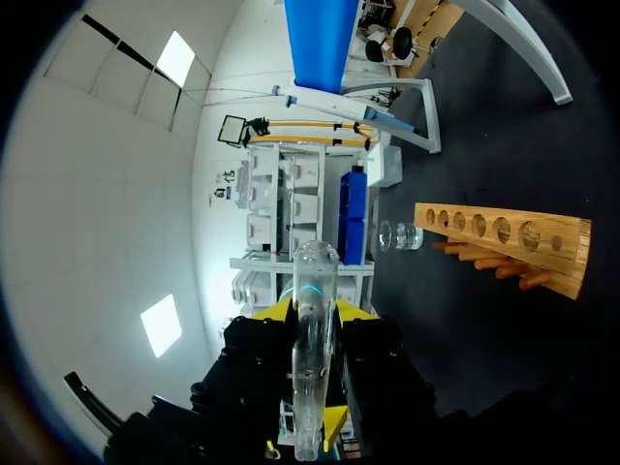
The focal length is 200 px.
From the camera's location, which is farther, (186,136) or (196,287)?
(196,287)

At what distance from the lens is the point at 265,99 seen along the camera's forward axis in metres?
2.222

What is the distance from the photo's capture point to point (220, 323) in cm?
257.1

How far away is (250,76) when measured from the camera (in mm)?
2199

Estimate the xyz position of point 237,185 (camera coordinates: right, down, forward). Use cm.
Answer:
(-93.0, -49.3, 234.5)

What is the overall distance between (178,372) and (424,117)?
327.0cm

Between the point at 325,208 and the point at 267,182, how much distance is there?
0.795 m

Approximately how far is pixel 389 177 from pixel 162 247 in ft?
7.587

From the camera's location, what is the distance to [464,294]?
238 mm

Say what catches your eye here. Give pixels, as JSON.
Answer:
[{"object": "tube", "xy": [315, 276]}, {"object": "small clear glass vessel", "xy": [399, 236]}, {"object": "rack", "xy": [504, 242]}]

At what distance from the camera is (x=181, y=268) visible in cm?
217.8

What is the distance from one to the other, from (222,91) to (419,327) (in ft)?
10.493

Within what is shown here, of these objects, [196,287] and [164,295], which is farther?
[196,287]

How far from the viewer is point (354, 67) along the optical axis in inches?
82.14

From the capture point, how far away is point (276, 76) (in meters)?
2.199

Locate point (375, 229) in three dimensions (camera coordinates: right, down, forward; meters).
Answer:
(0.653, 0.033, 2.114)

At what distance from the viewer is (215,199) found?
7.797ft

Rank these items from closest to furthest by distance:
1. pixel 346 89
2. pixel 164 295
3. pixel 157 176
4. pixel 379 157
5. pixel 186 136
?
1. pixel 346 89
2. pixel 379 157
3. pixel 157 176
4. pixel 164 295
5. pixel 186 136
